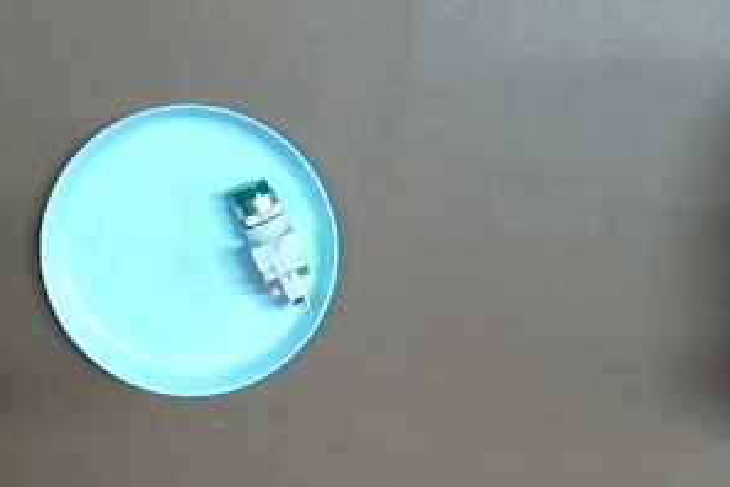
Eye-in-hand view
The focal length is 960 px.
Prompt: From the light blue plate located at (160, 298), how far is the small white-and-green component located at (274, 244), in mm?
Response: about 87 mm

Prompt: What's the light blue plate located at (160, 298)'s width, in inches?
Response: about 7.3 in

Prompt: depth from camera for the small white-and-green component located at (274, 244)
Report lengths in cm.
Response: about 57.3 cm

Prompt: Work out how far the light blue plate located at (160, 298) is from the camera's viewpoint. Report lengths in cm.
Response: about 61.0 cm

